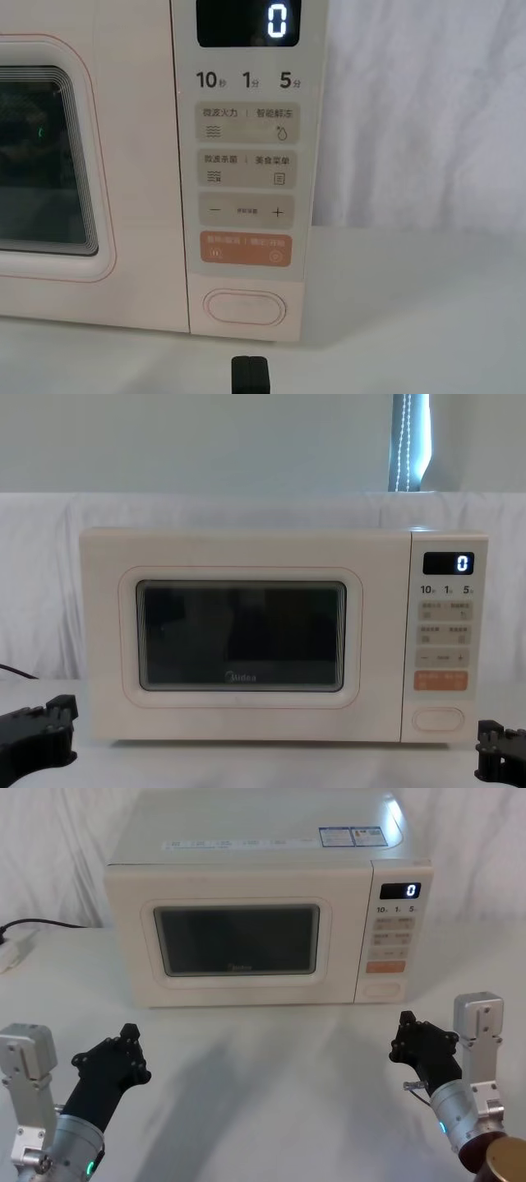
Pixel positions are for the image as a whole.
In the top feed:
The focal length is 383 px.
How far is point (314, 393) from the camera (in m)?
0.250
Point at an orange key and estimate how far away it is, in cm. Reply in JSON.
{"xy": [245, 249], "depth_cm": 24.4}
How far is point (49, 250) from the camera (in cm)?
27.5
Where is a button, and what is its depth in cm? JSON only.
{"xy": [245, 308], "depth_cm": 26.5}
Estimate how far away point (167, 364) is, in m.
0.272
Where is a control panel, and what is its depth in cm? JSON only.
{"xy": [245, 184], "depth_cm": 22.6}
